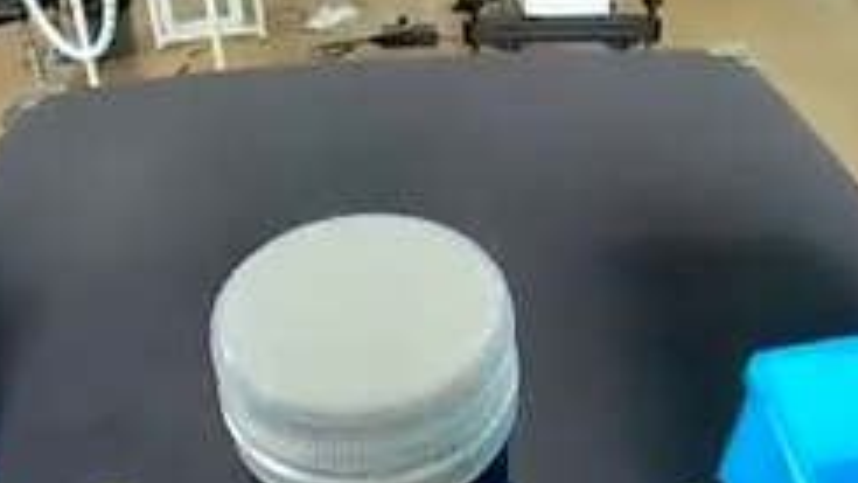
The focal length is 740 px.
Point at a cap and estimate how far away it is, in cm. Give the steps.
Pixel: (358, 334)
Opposite edges: (215, 365), (516, 365)
Apparent size = 516 − 215 = 301 px
Real size ≈ 3.7 cm
Depth = focal length × real size / apparent size = 740 × 3.7 / 301 = 9.1 cm
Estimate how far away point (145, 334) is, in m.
0.38
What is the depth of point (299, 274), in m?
0.10
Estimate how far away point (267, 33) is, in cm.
278.8
